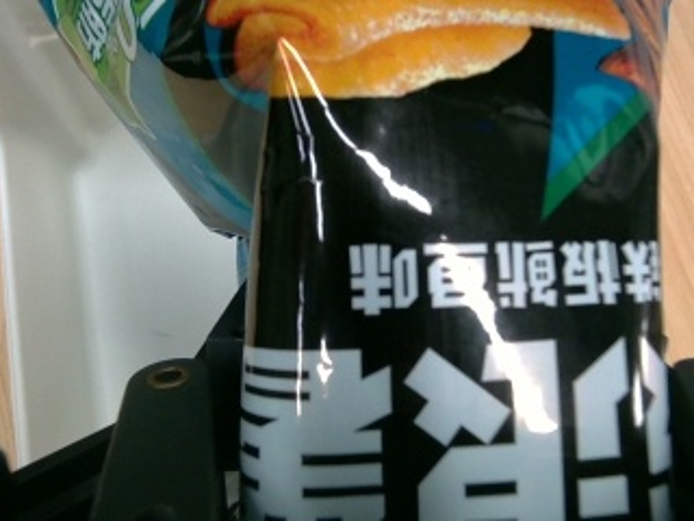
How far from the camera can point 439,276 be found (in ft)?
0.192

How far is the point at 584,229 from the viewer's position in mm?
59

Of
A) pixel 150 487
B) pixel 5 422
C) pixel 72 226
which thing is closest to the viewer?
pixel 150 487

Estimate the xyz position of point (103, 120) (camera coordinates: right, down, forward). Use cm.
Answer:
(-11.0, -6.3, 21.8)

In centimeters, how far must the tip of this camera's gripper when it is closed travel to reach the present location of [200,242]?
13.7

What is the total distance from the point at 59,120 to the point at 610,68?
208mm

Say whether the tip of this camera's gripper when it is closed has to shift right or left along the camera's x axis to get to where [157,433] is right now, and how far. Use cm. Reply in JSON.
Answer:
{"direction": "left", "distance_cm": 4.1}

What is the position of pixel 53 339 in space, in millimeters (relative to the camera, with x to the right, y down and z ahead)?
(-111, 30, 185)

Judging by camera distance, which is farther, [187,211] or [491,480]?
[187,211]

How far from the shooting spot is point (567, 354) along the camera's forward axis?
0.059 metres

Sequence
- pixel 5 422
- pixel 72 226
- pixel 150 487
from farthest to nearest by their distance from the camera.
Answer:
1. pixel 72 226
2. pixel 5 422
3. pixel 150 487

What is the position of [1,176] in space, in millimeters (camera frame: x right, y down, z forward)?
(-130, -32, 185)

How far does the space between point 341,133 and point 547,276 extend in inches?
1.25

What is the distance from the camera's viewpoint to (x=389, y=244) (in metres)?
0.058

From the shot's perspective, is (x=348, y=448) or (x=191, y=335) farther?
(x=191, y=335)

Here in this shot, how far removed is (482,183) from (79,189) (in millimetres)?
206

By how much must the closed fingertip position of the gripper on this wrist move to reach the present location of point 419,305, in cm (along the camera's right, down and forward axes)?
(-0.6, -0.1, -5.3)

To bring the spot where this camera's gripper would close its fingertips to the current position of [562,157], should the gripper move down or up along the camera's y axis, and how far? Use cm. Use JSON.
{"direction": "up", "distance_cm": 2.0}

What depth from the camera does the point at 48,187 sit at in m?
0.202

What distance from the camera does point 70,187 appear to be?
0.212 metres

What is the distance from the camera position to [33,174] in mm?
196

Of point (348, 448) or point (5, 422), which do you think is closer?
point (348, 448)

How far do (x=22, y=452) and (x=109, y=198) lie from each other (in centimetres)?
10.6

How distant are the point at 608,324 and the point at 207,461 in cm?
5.4

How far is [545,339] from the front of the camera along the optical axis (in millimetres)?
59

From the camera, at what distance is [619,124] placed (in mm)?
59
